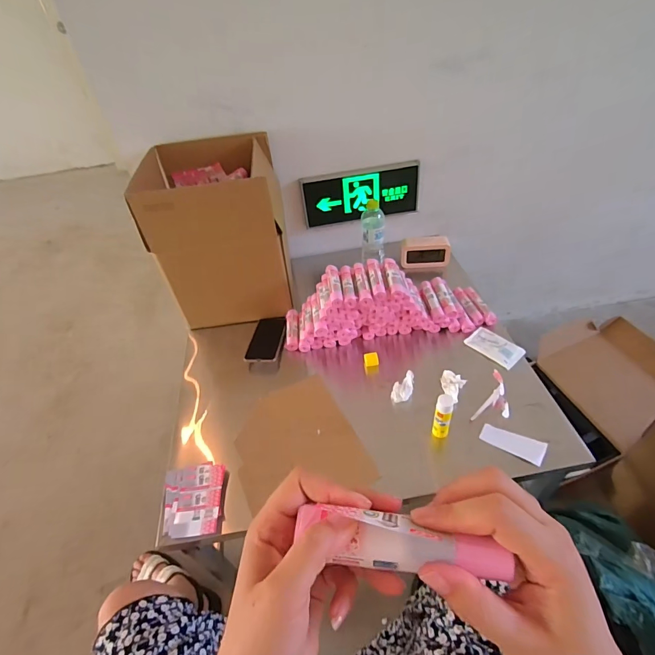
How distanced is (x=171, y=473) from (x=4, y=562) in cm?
85.3

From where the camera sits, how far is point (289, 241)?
1219 millimetres

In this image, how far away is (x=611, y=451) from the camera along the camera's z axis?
1194 mm

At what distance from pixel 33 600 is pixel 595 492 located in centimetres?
166.9

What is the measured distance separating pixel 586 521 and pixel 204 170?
130.7cm

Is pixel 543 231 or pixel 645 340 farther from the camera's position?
pixel 543 231

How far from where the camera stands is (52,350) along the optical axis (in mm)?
1852

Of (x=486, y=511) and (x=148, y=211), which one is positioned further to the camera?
(x=148, y=211)

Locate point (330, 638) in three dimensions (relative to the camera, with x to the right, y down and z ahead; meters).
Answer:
(0.008, 0.921, 1.139)

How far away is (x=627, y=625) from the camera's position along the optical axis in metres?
0.651

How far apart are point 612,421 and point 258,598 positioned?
60.90 inches

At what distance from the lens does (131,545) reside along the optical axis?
1.200 m

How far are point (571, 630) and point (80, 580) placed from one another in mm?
1379

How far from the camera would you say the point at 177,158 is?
100.5cm

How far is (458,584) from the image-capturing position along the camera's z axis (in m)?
0.200

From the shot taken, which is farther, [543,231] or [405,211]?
[543,231]

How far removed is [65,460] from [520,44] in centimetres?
234.5

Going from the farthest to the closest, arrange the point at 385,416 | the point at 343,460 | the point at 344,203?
the point at 344,203, the point at 385,416, the point at 343,460

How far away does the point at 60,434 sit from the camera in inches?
58.34

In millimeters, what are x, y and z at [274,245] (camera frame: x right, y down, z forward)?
(-125, -192, 900)

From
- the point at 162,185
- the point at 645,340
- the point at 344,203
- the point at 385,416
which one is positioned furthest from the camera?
the point at 645,340

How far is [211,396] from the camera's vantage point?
2.942 feet

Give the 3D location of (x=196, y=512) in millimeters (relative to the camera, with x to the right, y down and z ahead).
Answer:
(-233, 329, 683)
